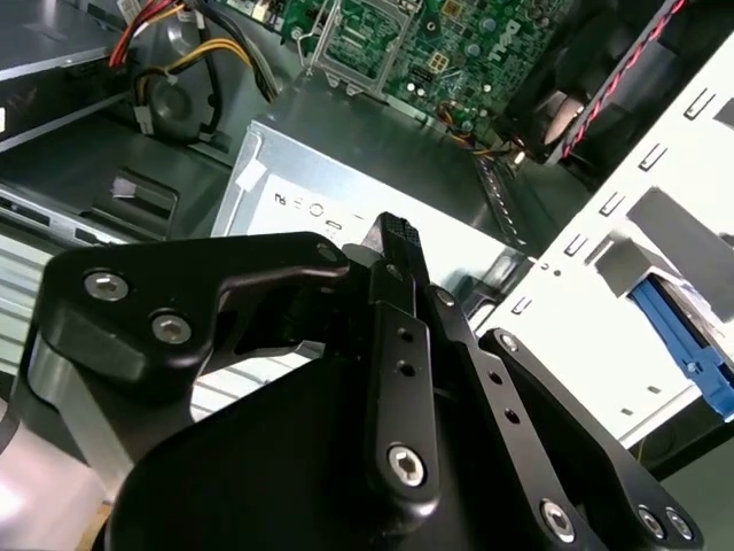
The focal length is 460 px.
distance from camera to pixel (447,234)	0.213 m
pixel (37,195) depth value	0.212 m
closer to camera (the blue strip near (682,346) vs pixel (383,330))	Pixel (383,330)
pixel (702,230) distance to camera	0.296 m
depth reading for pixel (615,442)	0.096 m
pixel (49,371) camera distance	0.072 m
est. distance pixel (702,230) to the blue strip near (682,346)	0.078 m
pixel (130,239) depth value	0.217 m
